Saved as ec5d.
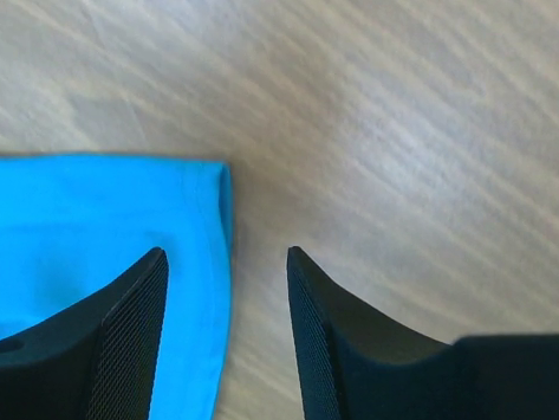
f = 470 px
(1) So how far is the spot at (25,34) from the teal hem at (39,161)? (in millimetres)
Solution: I'd say 50 mm.
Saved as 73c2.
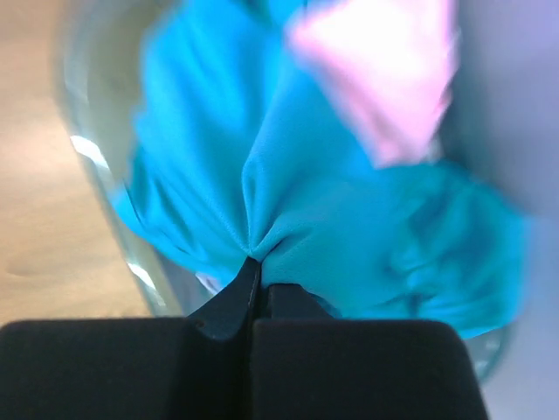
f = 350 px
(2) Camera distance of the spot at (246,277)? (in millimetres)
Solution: About 111 mm from the camera.
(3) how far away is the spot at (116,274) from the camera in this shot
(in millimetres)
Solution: It's about 328 mm away.
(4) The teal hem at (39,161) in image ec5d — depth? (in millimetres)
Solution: It's roughly 184 mm from the lens.
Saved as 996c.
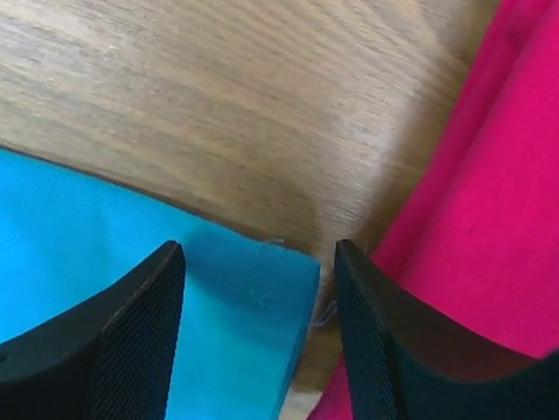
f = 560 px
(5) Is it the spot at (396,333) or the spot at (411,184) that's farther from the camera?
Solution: The spot at (411,184) is further.
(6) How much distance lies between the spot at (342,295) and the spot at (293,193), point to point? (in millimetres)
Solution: roughly 41 mm
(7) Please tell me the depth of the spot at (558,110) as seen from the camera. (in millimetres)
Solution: The depth is 130 mm.
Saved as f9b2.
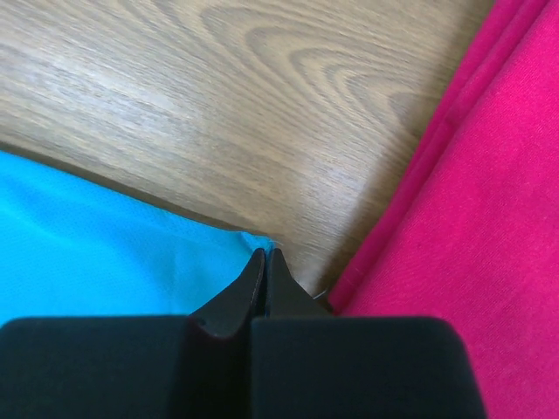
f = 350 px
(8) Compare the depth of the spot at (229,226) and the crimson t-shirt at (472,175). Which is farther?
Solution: That's the spot at (229,226).
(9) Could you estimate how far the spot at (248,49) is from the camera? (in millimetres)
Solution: 143 mm or so.
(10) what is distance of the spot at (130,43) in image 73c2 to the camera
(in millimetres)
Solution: Maybe 262 mm.
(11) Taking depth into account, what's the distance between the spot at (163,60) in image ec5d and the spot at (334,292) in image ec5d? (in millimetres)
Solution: Close to 116 mm.
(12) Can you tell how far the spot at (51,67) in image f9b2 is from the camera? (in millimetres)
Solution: 141 mm, roughly.
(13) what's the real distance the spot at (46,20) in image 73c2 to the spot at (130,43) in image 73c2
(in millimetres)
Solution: 77 mm or so.
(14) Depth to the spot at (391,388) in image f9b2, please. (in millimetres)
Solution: I'd estimate 30 mm.
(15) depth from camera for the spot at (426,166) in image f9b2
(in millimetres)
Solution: Maybe 137 mm.
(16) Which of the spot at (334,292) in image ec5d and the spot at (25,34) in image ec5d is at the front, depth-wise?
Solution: The nearer one is the spot at (334,292) in image ec5d.
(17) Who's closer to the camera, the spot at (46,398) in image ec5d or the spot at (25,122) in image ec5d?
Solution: That would be the spot at (46,398) in image ec5d.
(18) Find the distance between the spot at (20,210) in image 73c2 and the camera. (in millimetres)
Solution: It's roughly 311 mm from the lens.
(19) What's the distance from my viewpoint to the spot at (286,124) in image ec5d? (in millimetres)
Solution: 182 mm.
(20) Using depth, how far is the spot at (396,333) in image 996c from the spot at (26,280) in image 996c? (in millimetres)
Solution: ~124 mm
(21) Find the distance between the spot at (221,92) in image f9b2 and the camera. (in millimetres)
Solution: Looks like 146 mm.
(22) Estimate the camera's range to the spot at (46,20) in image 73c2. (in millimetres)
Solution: Roughly 274 mm.
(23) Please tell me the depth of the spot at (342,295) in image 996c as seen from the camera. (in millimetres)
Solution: Maybe 138 mm.
